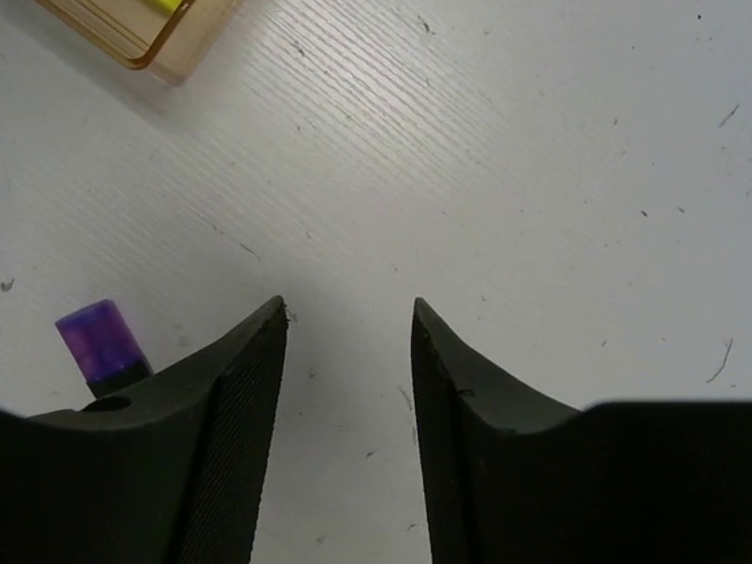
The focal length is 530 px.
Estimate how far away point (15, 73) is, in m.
0.235
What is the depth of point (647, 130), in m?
0.274
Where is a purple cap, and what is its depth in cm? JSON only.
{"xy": [96, 335], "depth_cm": 24.3}
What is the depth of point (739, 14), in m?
0.270
